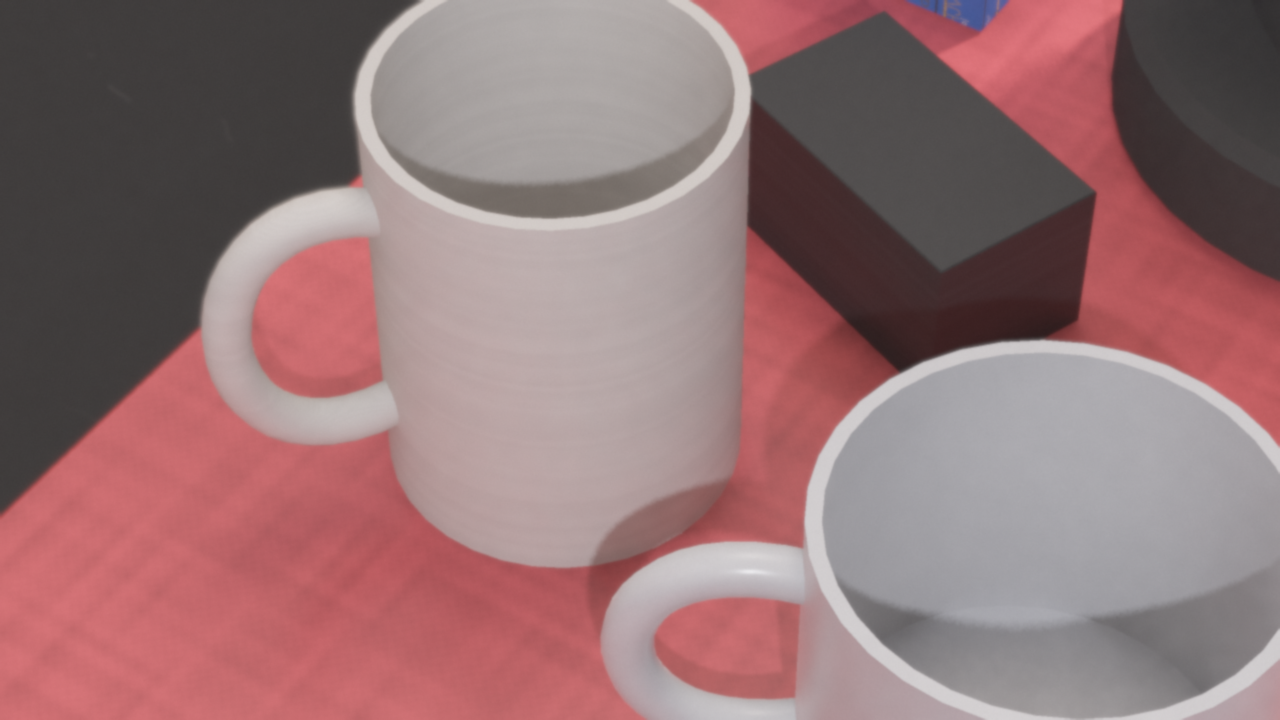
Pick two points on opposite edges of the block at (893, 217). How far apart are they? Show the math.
Physical size ≈ 5.8 cm
Edge pixels: (819, 295), (998, 108)
Size in pixels = sqrt((998 - 819)^2 + (295 - 108)^2) = 259 px
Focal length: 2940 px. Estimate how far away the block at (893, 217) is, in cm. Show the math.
Distance = focal length * physical size / size in pixels = 2940 * 5.8 / 259 = 65.8 cm
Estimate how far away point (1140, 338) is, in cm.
66.0
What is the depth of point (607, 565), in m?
0.616
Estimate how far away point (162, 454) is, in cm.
63.8
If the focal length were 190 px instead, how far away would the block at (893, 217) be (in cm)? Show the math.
Distance = focal length * physical size / size in pixels = 190 * 5.8 / 259 = 4.3 cm
